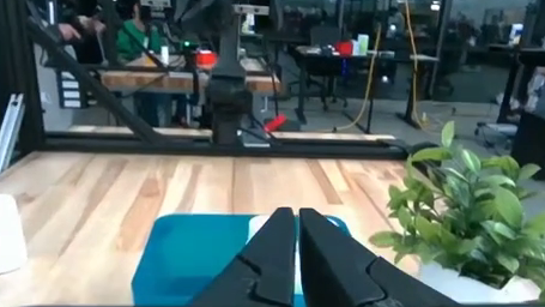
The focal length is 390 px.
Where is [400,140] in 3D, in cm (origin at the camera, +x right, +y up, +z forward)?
(28.8, 2.8, 88.4)

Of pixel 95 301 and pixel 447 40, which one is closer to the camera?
pixel 95 301

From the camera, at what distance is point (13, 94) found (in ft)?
2.271

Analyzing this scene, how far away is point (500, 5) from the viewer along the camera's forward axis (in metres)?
4.560

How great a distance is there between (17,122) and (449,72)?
490.8 cm

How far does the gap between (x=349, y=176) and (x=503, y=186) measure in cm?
40.8

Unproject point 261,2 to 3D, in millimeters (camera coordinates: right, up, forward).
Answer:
(-14, 185, 485)

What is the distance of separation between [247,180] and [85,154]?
1.070ft

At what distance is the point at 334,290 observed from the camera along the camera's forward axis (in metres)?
0.069

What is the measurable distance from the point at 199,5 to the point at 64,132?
489 millimetres

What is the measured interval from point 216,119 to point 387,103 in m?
4.423

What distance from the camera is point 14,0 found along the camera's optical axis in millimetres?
648

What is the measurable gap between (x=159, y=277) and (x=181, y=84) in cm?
150.2

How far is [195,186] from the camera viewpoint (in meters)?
0.623

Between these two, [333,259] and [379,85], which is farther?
[379,85]

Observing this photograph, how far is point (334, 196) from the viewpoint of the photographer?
2.043ft

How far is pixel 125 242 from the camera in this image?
458mm

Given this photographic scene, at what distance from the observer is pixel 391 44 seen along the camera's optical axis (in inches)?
182.36

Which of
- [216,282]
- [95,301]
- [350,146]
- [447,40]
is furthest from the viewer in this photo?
[447,40]

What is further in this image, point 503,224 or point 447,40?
point 447,40

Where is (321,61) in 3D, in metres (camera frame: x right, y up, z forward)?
(0.548, 1.025, 4.421)

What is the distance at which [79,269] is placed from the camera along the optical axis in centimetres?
40.5

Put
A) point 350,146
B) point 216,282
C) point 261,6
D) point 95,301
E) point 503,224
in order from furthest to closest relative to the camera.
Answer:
1. point 350,146
2. point 261,6
3. point 95,301
4. point 503,224
5. point 216,282
